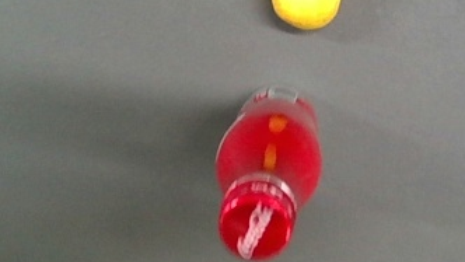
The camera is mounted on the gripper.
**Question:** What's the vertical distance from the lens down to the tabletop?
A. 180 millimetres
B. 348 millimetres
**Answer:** B

